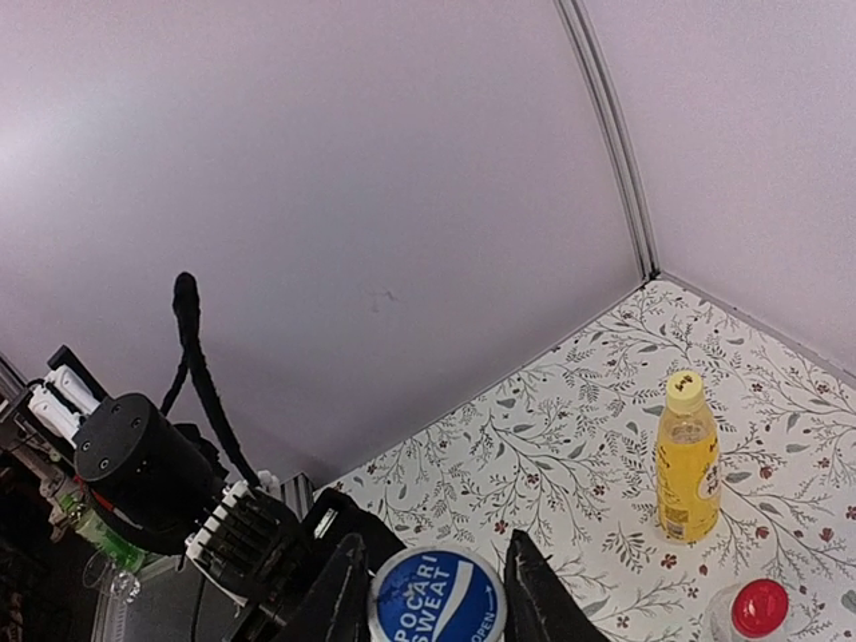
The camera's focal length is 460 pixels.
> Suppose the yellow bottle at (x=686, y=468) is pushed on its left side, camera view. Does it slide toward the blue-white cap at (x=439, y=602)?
no
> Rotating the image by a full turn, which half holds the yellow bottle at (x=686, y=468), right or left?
right
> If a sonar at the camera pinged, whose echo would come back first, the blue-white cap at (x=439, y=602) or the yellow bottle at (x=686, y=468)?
the blue-white cap
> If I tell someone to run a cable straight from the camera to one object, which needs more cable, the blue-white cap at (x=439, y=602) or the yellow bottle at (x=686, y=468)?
the yellow bottle
